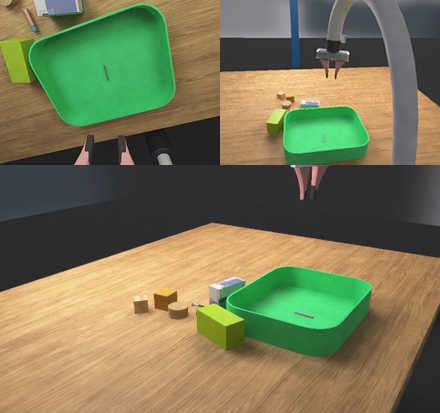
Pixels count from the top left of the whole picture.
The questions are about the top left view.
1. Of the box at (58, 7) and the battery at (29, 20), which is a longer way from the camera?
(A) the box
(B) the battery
B
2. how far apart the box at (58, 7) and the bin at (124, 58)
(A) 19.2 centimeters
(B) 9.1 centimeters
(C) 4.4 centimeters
A
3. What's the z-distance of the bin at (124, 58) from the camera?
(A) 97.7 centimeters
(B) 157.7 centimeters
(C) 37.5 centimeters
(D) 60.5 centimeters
C
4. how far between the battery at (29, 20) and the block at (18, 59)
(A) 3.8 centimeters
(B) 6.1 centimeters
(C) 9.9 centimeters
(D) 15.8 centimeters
C
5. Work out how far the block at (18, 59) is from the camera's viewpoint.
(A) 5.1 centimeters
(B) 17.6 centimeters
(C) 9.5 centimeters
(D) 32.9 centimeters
D
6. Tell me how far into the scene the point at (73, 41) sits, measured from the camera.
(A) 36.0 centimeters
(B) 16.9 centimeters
A
